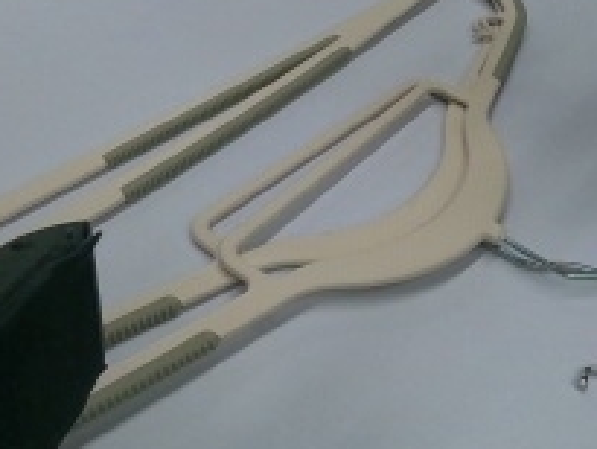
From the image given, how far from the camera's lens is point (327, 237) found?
23.2 cm

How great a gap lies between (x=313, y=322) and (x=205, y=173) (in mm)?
83

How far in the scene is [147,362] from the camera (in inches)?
7.44

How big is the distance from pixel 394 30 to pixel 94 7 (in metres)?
0.166

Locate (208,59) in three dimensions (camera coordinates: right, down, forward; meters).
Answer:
(-0.045, -0.082, 0.314)

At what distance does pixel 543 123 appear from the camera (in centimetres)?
29.9

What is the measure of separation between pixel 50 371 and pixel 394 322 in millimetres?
144

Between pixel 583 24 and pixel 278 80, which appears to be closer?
pixel 278 80

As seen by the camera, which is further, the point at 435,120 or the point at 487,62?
the point at 487,62

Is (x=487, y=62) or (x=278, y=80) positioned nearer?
(x=278, y=80)

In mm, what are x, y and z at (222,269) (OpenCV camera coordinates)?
(-26, 15, 218)

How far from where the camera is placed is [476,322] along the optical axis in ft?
0.698

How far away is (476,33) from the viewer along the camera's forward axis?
35.4 cm

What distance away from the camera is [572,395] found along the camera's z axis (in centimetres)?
19.5

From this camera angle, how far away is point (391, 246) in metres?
0.231

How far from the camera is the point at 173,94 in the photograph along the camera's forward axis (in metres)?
0.292

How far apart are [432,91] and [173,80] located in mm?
126
